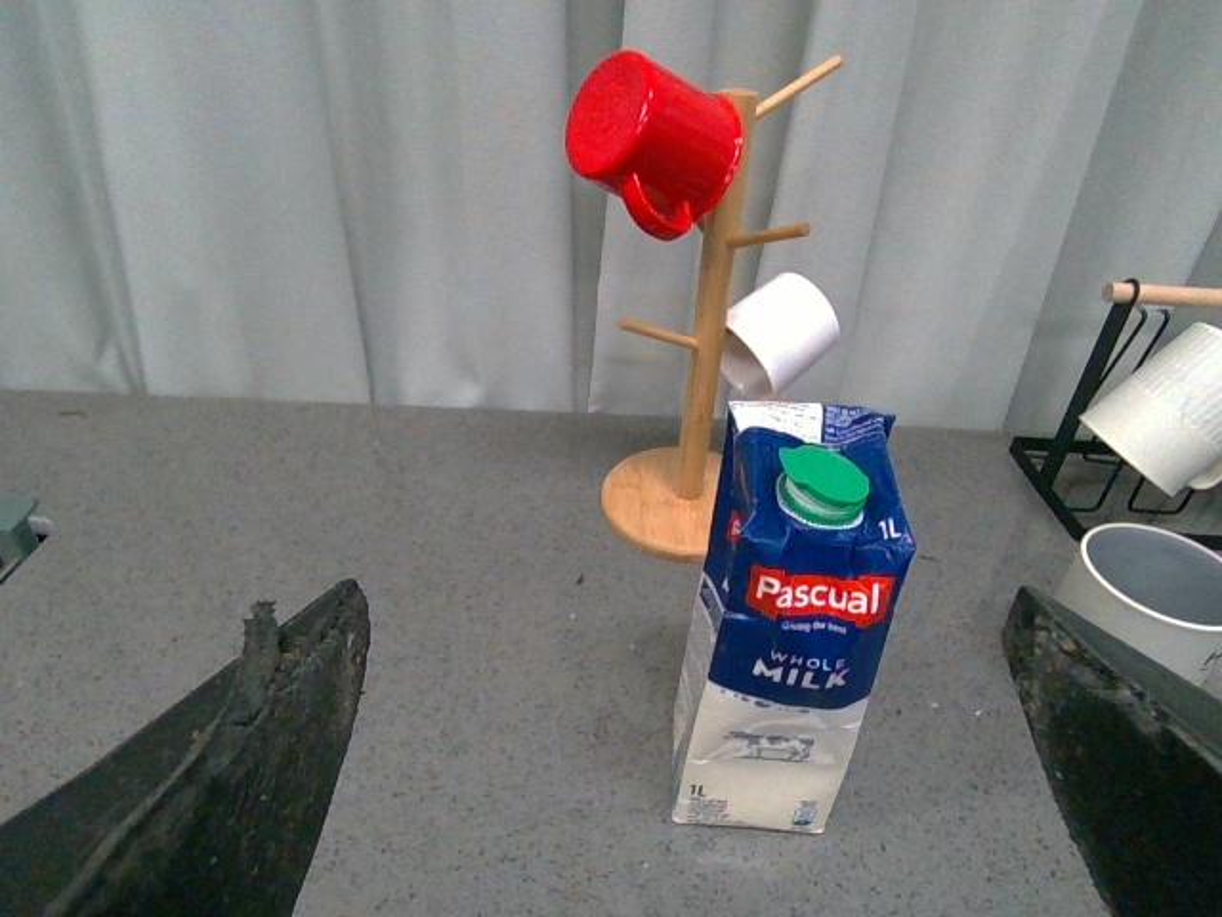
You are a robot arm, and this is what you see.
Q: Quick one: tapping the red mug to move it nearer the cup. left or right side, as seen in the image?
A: Left
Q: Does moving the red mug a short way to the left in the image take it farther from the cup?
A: Yes
